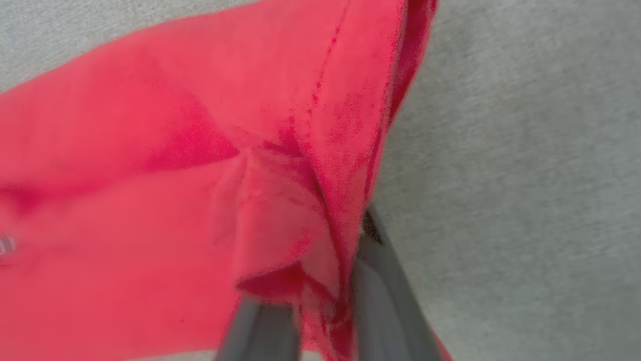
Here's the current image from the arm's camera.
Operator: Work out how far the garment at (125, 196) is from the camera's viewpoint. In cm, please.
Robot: 18.0 cm
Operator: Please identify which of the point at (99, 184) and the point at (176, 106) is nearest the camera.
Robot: The point at (176, 106)
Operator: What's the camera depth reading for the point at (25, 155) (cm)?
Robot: 19.4 cm
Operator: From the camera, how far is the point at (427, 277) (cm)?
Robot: 15.9 cm
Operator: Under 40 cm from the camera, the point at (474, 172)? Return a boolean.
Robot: True
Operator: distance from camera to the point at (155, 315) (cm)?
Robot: 19.5 cm
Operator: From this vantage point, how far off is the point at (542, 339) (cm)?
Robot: 14.9 cm
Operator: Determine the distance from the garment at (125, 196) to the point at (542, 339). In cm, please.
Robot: 17.9 cm
